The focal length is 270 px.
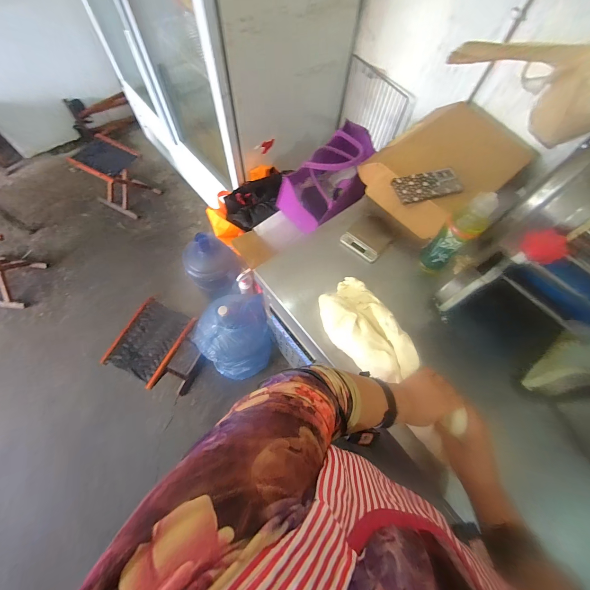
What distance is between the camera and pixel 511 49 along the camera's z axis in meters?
0.414

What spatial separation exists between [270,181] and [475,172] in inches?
26.50

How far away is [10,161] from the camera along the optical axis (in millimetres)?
1808

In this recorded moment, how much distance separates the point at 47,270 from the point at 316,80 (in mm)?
1670

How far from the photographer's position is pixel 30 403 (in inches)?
51.29

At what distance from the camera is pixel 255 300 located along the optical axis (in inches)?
43.46

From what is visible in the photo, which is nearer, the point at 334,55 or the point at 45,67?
the point at 334,55

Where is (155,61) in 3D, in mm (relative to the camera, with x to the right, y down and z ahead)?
(-563, -944, 1108)

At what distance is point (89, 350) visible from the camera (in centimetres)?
141.9

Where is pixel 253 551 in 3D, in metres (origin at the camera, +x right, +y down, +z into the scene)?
(-0.019, 0.117, 0.125)

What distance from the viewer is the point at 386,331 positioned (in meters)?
0.553

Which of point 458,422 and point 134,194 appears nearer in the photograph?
point 458,422

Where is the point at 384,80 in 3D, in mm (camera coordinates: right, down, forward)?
(316, -756, 966)

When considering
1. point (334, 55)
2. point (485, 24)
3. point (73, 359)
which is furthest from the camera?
point (73, 359)

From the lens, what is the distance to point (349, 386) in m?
0.363

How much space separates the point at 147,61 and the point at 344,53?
2.575 feet

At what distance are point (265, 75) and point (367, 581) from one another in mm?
1114

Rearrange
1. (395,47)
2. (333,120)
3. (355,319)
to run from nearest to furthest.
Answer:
(355,319), (395,47), (333,120)

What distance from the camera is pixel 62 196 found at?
5.672 ft

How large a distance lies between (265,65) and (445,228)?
0.739m

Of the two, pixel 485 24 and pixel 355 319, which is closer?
pixel 355 319

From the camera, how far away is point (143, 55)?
1.086 m

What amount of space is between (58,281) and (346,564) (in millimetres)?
1928
